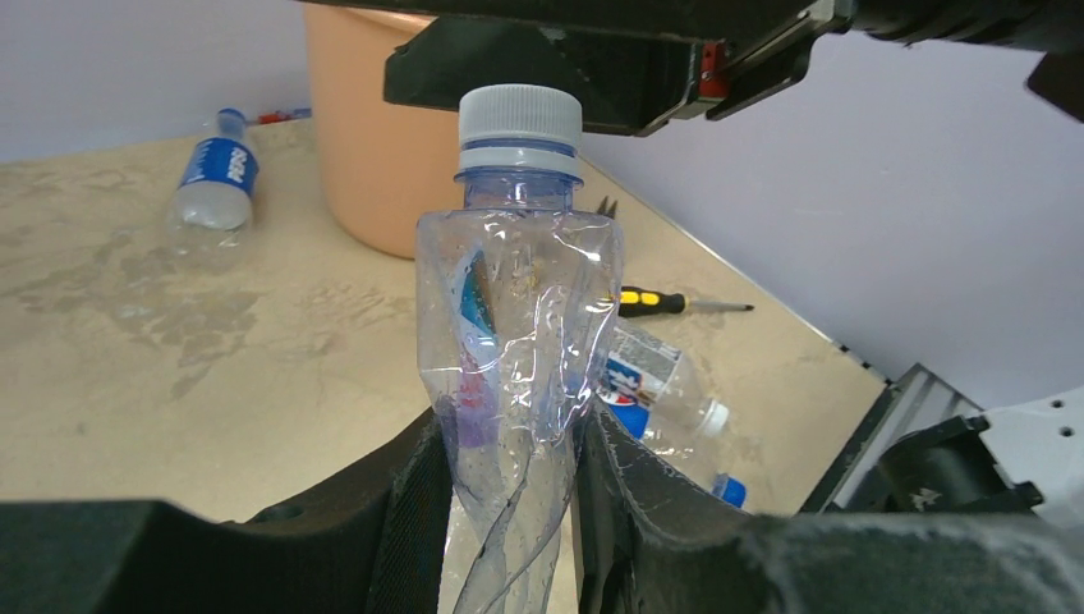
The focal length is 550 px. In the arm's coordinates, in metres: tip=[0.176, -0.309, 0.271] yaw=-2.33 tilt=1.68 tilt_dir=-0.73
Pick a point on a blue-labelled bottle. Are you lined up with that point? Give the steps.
Blue-labelled bottle: at (517, 255)
Going straight down, the gripper lands at: (521, 400)
Offset right in the picture ≈ -0.011 m
Offset up in the picture ≈ -0.003 m
Picture right, in the arm's axes = (cos(yaw), sin(yaw)) = (cos(-2.33), sin(-2.33)) = (-0.688, -0.725)
Picture up, in the arm's axes = (-sin(yaw), cos(yaw)) = (0.725, -0.688)
Move = offset right × picture right + offset up × picture up = -0.011 × (-0.688, -0.725) + (-0.003) × (0.725, -0.688) = (0.005, 0.010) m
New position = tip + move = (0.176, -0.309) + (0.005, 0.010) = (0.181, -0.299) m
Length of the move = √(0.005² + 0.010²) = 0.011 m
Lined up (within 0.02 m)? 0.011 < 0.02, so yes
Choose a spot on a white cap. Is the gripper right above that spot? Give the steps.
White cap: at (716, 416)
Going straight down, the gripper lands at: (521, 400)
Offset right in the picture ≈ 0.199 m
Offset up in the picture ≈ 0.186 m, ignoring height (the point only appears below the landing spot because of the viewpoint)
Picture right, in the arm's axes = (cos(yaw), sin(yaw)) = (cos(-2.33), sin(-2.33)) = (-0.688, -0.725)
Picture up, in the arm's axes = (-sin(yaw), cos(yaw)) = (0.725, -0.688)
Move = offset right × picture right + offset up × picture up = 0.199 × (-0.688, -0.725) + 0.186 × (0.725, -0.688) = (-0.002, -0.272) m
New position = tip + move = (0.176, -0.309) + (-0.002, -0.272) = (0.174, -0.581) m
Length of the move = √((-0.002)² + (-0.272)²) = 0.272 m
Lined up (within 0.02 m)? 0.272 ≥ 0.02, so no
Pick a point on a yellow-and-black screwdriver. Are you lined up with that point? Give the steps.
Yellow-and-black screwdriver: at (642, 301)
Going straight down, the gripper lands at: (521, 400)
Offset right in the picture ≈ 0.158 m
Offset up in the picture ≈ 0.333 m
Picture right, in the arm's axes = (cos(yaw), sin(yaw)) = (cos(-2.33), sin(-2.33)) = (-0.688, -0.725)
Picture up, in the arm's axes = (-sin(yaw), cos(yaw)) = (0.725, -0.688)
Move = offset right × picture right + offset up × picture up = 0.158 × (-0.688, -0.725) + 0.333 × (0.725, -0.688) = (0.133, -0.344) m
New position = tip + move = (0.176, -0.309) + (0.133, -0.344) = (0.309, -0.653) m
Length of the move = √(0.133² + (-0.344)²) = 0.369 m
Lined up (within 0.02 m)? 0.369 ≥ 0.02, so no
